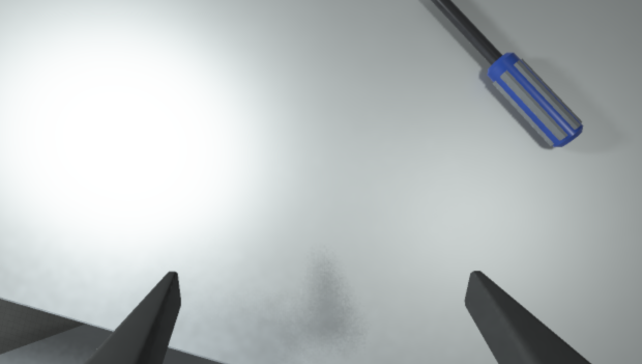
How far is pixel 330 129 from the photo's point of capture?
36.8cm

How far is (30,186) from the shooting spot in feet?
1.260

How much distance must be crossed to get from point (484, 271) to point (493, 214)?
0.138ft

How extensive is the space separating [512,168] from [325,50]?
165 mm

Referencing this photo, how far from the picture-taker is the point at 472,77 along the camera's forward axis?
0.364m

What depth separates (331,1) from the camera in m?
0.378

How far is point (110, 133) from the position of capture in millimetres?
383

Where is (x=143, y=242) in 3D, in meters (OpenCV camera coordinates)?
(-0.145, 0.049, 0.372)

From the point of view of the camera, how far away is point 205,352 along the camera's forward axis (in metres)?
0.359

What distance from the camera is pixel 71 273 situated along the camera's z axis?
1.227 feet

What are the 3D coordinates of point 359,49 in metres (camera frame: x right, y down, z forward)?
(0.029, -0.102, 0.372)

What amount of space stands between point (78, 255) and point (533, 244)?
35.5 centimetres

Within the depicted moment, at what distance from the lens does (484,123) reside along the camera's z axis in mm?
360

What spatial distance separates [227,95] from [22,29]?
196 mm
